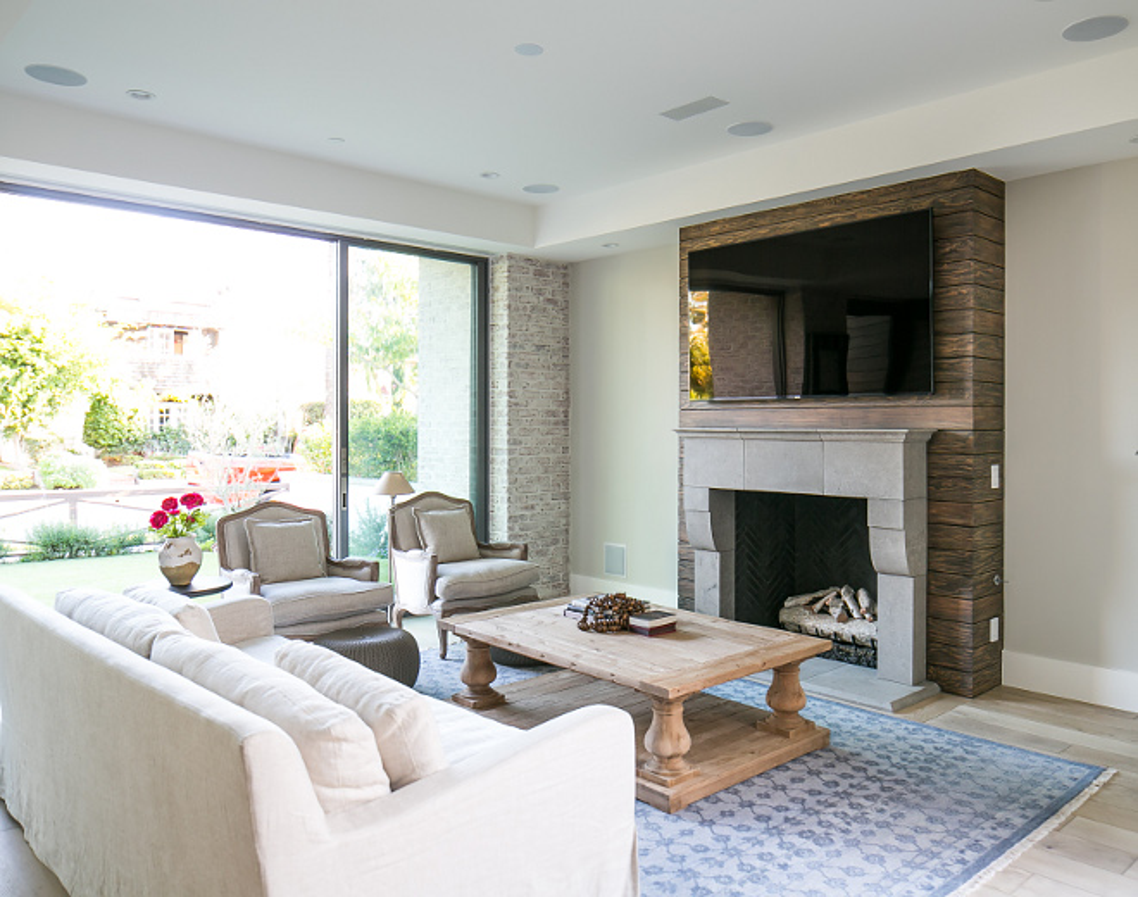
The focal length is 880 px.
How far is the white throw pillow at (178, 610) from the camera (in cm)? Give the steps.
Endpoints: (128, 588), (220, 641)
Physical size ≈ 34.6 cm
Size in pixels = √((220 - 128)² + (641 - 588)²) = 106 px
Depth = focal length · physical size / size in pixels = 880 · 34.6 / 106 = 287.2 cm
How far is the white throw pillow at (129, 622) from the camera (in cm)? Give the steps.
Endpoints: (55, 599), (186, 632)
Physical size ≈ 40.5 cm
Size in pixels = √((186 - 55)² + (632 - 599)²) = 135 px
Depth = focal length · physical size / size in pixels = 880 · 40.5 / 135 = 264.0 cm
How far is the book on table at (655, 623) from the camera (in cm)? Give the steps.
Endpoints: (629, 623), (676, 623)
Physical size ≈ 21.0 cm
Size in pixels = 676 - 629 = 47 px
Depth = focal length · physical size / size in pixels = 880 · 21.0 / 47 = 393.2 cm
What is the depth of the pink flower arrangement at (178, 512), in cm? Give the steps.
Endpoints: (150, 516), (207, 516)
Physical size ≈ 28.3 cm
Size in pixels = 207 - 150 = 57 px
Depth = focal length · physical size / size in pixels = 880 · 28.3 / 57 = 436.9 cm
